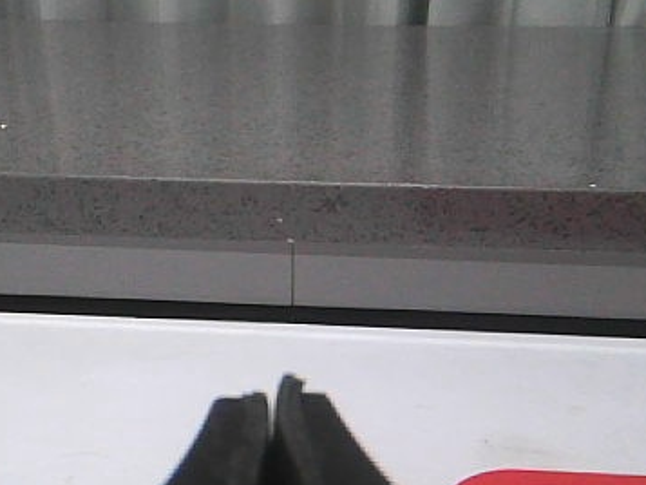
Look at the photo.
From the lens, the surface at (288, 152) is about 59.2 cm away.
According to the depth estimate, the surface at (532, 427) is 47.4 cm from the camera.
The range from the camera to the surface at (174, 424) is 46.7 cm.
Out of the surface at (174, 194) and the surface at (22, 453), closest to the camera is the surface at (22, 453).
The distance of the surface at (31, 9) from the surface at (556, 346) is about 81.2 cm.
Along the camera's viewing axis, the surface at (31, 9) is 108.6 cm out.
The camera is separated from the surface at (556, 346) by 55.5 cm.
